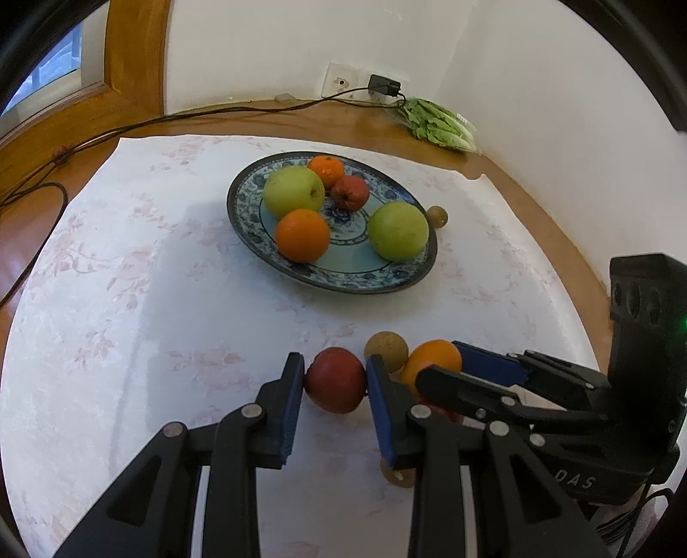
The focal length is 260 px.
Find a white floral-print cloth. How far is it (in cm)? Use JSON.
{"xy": [149, 318], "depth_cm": 13.0}
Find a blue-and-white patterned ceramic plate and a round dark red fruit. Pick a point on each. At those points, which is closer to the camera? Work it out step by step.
Blue-and-white patterned ceramic plate: at (349, 266), depth ≈ 18.7 cm
Round dark red fruit: at (335, 382), depth ≈ 10.9 cm
Compare the depths: 10.9 < 18.7
Closer to the camera: round dark red fruit
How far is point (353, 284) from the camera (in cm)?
17.0
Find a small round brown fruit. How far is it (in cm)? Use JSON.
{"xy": [387, 344], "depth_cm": 14.3}
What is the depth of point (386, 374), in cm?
10.2
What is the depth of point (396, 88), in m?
0.45
